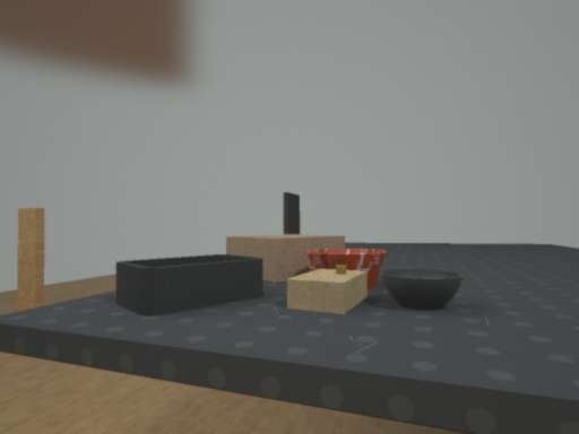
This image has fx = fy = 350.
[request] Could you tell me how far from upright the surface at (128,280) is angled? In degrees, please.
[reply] 0
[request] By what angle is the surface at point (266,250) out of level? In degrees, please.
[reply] 90
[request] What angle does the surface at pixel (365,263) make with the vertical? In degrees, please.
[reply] 18
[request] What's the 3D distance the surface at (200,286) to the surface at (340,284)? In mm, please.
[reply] 155
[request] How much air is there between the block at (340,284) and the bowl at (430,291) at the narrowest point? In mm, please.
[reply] 24
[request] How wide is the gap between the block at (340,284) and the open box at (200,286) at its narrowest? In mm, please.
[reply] 58
